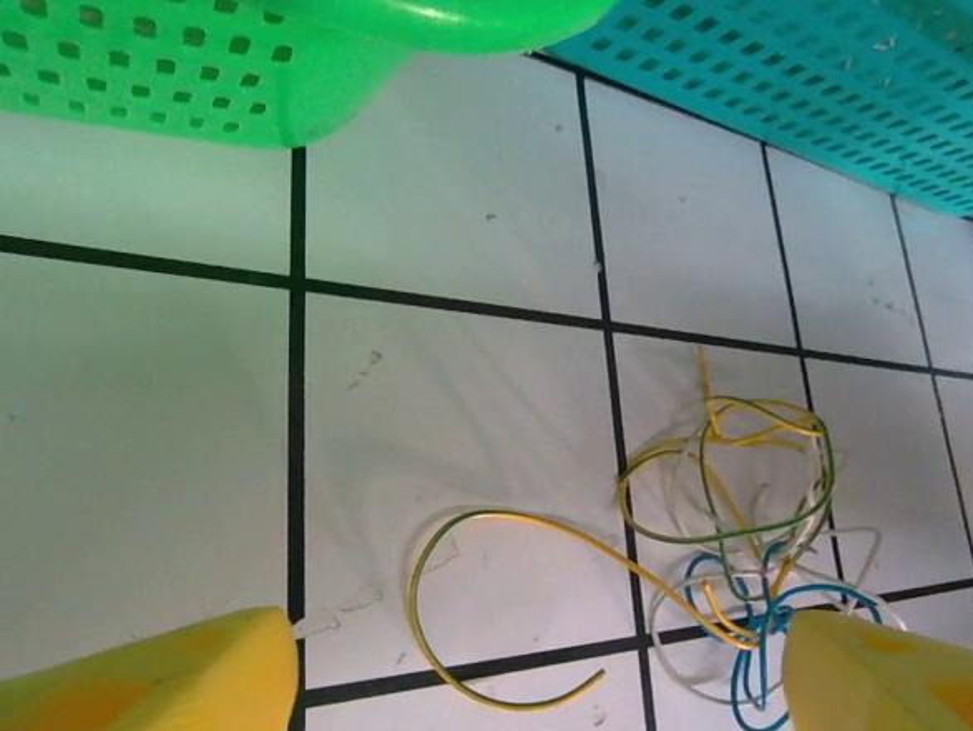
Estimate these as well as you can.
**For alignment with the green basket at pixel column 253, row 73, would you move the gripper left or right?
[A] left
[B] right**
[A]

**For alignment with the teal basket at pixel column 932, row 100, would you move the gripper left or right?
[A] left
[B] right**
[B]

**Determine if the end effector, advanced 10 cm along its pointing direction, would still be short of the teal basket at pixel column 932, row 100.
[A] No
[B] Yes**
[B]

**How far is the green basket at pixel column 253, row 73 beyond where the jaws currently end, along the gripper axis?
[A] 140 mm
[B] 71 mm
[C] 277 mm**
[B]

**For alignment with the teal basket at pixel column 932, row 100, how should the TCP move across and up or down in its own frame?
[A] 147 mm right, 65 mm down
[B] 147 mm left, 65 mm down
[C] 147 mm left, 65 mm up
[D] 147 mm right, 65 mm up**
[D]

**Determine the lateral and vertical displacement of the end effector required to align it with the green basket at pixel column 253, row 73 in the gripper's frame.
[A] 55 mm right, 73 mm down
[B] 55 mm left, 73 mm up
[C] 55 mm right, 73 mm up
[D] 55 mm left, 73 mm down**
[B]

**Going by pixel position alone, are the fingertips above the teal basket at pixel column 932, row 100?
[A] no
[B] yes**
[A]

